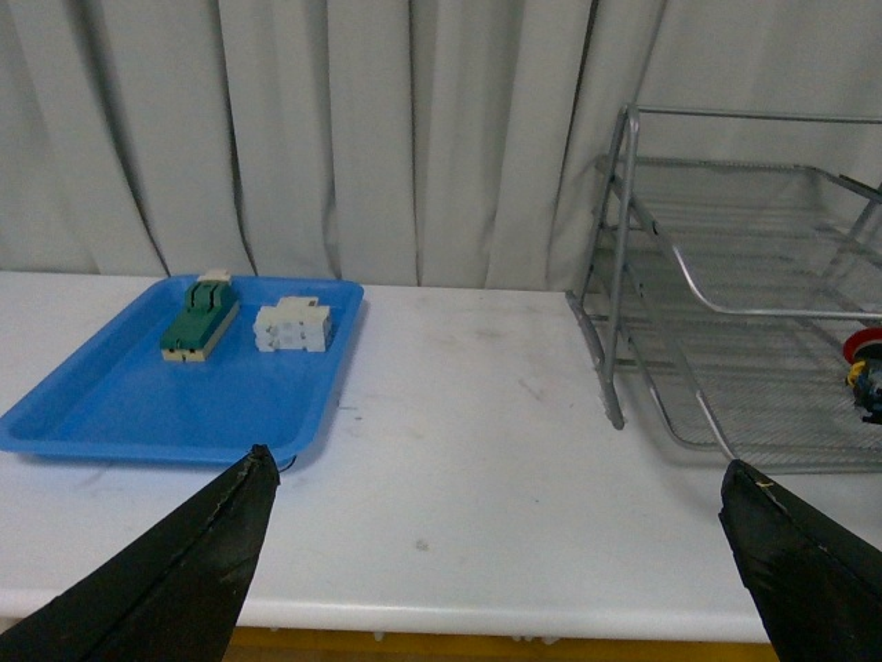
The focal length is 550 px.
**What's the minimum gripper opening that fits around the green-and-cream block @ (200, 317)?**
I'd say 2.1 inches.

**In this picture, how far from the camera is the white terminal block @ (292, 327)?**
The white terminal block @ (292, 327) sits about 23.4 inches away.

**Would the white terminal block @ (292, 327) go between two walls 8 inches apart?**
yes

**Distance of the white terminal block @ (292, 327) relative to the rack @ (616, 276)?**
13.3 inches or so.

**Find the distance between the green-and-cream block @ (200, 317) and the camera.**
It's roughly 23.8 inches from the lens.

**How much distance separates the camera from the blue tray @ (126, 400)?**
The camera is 20.8 inches from the blue tray @ (126, 400).

